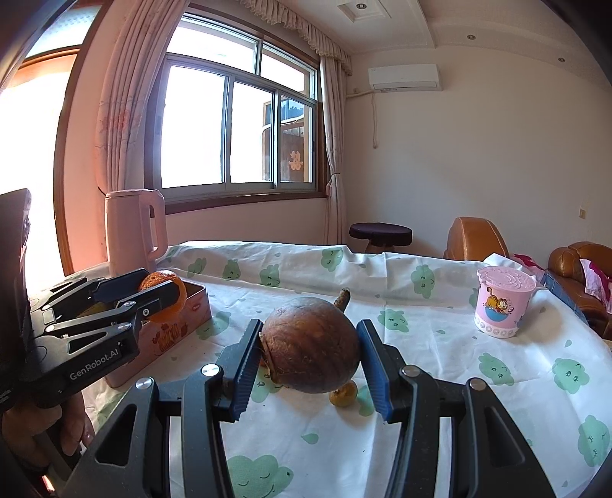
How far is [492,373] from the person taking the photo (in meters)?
0.19

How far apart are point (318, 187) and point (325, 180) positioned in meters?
0.12

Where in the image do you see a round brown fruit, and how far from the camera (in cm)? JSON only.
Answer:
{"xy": [311, 351], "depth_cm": 8.9}

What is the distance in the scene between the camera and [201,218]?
4.358 ft

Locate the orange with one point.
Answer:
[167,313]

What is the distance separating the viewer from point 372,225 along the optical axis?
2.19 m

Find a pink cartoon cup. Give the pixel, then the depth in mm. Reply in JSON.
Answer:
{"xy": [503, 303], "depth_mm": 235}

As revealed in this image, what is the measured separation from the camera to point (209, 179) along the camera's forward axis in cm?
142.3

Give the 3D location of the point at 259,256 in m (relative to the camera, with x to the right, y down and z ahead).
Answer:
(-0.102, -0.016, 0.477)

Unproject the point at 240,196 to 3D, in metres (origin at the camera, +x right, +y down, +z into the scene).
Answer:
(-0.479, -0.470, 1.541)

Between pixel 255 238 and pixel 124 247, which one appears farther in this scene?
pixel 255 238

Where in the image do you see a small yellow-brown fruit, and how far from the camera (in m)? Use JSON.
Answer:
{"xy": [343, 395], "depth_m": 0.177}

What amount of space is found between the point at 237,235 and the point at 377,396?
1.62m

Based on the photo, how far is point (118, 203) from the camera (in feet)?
1.28

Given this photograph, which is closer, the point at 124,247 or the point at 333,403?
the point at 333,403

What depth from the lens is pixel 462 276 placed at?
1.189 feet

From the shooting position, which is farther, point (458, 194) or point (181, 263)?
point (458, 194)

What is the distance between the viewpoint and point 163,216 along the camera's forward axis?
455 mm

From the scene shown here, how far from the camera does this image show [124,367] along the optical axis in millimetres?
178

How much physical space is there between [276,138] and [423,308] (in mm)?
1881

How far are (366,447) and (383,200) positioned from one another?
250.8cm
